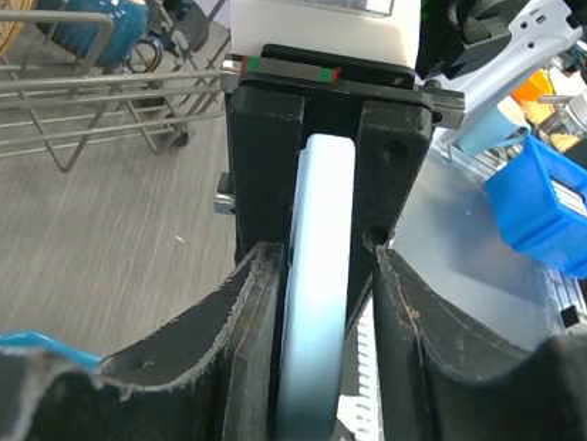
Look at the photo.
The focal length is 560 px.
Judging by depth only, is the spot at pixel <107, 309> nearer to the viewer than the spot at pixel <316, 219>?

No.

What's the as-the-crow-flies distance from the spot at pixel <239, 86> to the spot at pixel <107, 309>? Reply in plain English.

32.5 centimetres

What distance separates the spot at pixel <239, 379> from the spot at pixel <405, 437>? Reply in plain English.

Just about 2.4 centimetres.

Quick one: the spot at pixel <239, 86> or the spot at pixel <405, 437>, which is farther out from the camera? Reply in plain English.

The spot at pixel <239, 86>, it's more distant.

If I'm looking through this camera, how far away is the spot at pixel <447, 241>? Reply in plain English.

77.0 centimetres, roughly.

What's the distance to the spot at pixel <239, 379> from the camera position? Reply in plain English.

Its depth is about 7.4 centimetres.

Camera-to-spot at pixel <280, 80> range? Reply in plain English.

That's 16.8 centimetres.

